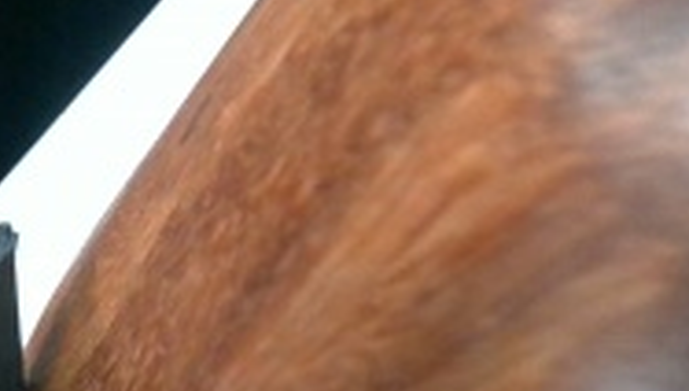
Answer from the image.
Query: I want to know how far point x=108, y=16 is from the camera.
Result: 1262 mm
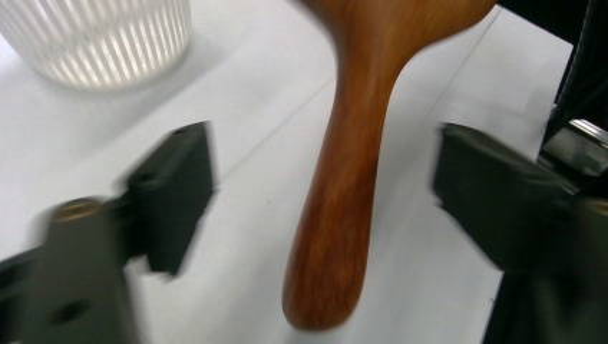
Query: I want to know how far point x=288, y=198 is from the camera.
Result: 223 mm
